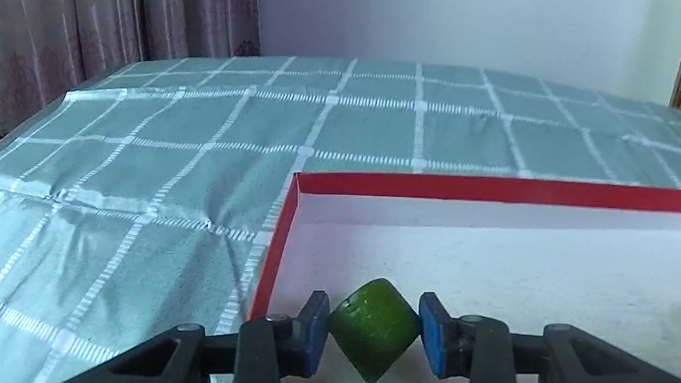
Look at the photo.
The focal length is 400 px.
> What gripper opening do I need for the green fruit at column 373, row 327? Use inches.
~1.2 in
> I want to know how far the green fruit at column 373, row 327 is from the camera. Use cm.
~13.4 cm
